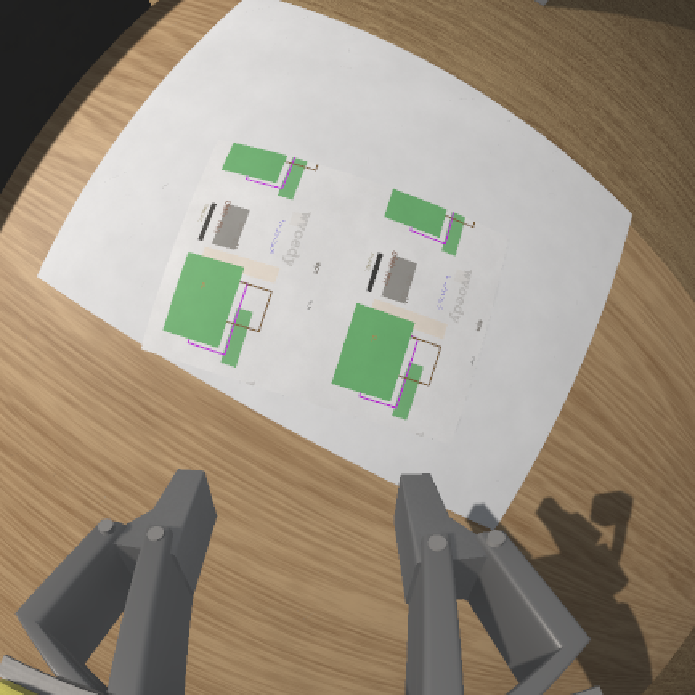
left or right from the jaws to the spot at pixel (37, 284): Left.
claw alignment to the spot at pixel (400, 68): Right 78 millimetres and up 222 millimetres.
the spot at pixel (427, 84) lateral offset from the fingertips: Right 107 millimetres.
